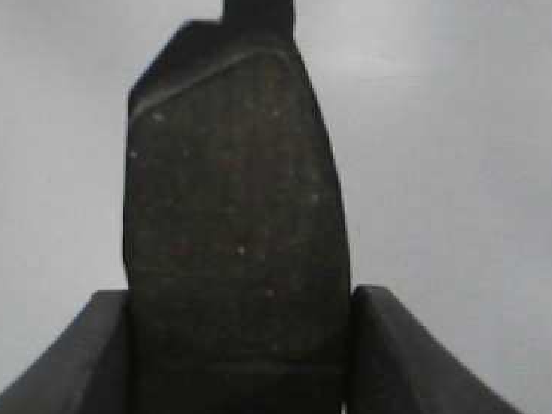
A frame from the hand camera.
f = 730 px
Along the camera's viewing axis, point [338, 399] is 0.172 meters out.
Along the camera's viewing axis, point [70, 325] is 0.104 meters out.
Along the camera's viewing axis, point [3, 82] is 2.203 meters out.
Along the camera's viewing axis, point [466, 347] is 1.416 meters out.
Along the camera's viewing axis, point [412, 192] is 1.762 meters out.
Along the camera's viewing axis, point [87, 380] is 0.089 meters out.
